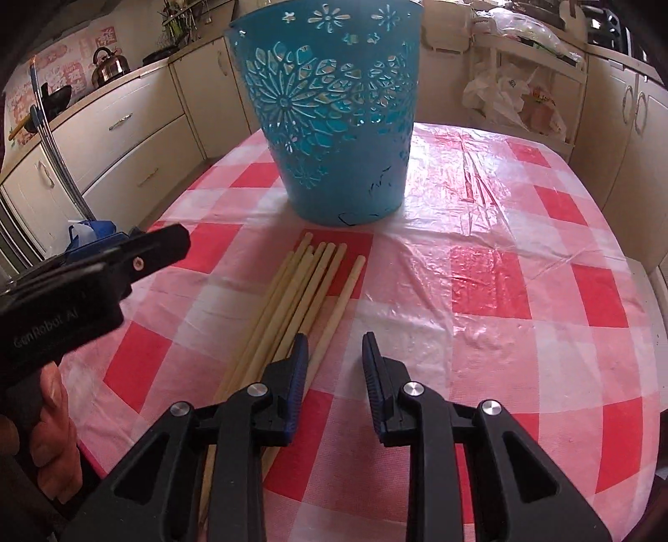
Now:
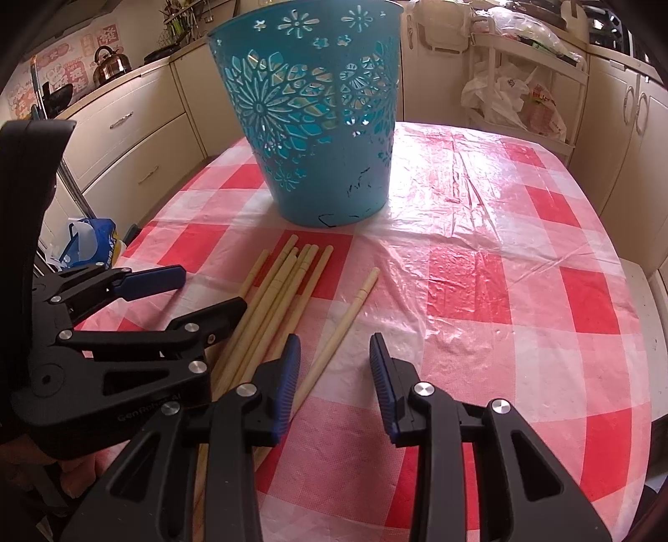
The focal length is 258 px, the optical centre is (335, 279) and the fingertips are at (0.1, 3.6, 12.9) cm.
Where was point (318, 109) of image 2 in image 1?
[345, 105]
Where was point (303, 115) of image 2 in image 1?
[330, 111]
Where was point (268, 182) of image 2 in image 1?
[285, 180]
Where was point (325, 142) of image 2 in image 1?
[350, 139]
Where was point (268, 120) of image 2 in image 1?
[292, 115]
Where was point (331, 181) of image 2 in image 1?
[353, 179]
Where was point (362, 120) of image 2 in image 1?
[387, 118]
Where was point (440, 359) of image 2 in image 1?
[468, 354]
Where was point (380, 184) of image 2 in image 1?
[399, 183]
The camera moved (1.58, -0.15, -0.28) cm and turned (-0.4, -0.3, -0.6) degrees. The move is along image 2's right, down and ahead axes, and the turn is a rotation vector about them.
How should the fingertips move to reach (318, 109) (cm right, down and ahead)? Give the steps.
In image 1: (345, 105)
Lens distortion: too large to triangulate
Depth ≈ 11.5 cm
Right of the camera ≈ -0.9 cm
Down from the camera ≈ -9.1 cm
Offset = (right, down, depth) - fingertips = (-0.9, -9.1, 11.5) - (0.1, 3.6, 12.9) = (-1.0, -12.7, -1.4) cm
Between the fingers? no
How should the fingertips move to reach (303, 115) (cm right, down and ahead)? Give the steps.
In image 1: (330, 111)
Lens distortion: too large to triangulate
Depth ≈ 11.8 cm
Right of the camera ≈ -1.7 cm
Down from the camera ≈ -8.9 cm
Offset = (right, down, depth) - fingertips = (-1.7, -8.9, 11.8) - (0.1, 3.6, 12.9) = (-1.8, -12.5, -1.1) cm
Between the fingers? no
